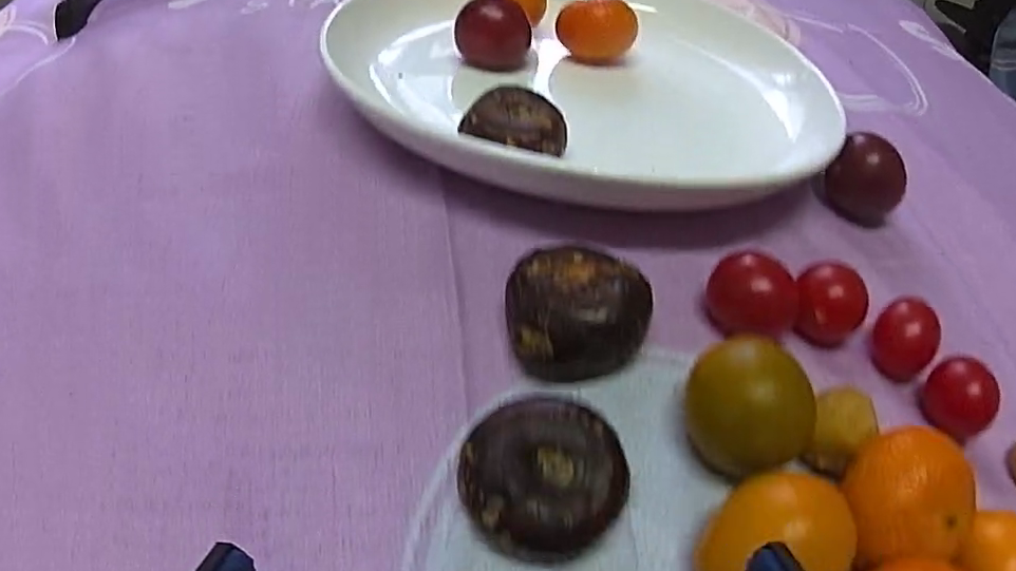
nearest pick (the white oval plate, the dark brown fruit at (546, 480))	The dark brown fruit.
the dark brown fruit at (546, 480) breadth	0.042m.
